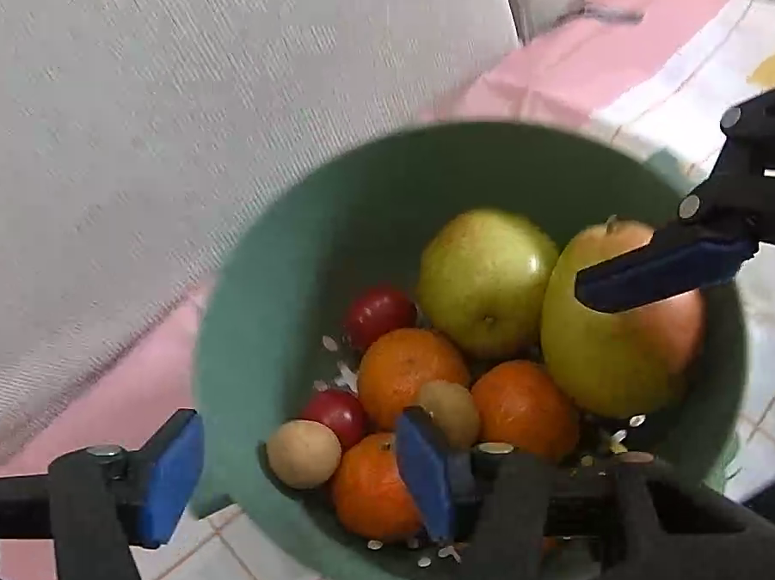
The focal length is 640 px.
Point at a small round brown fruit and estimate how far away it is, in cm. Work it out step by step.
Location: (302, 454)
Edge pixels: (278, 479), (329, 427)
Apparent size = √((329 - 278)² + (479 - 427)²) = 73 px
Actual size ≈ 2.5 cm
Depth = focal length · actual size / apparent size = 640 · 2.5 / 73 = 21.9 cm
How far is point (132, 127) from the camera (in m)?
0.346
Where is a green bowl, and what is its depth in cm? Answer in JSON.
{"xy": [354, 225], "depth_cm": 28.2}
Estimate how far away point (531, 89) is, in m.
0.367
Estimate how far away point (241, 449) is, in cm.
21.0
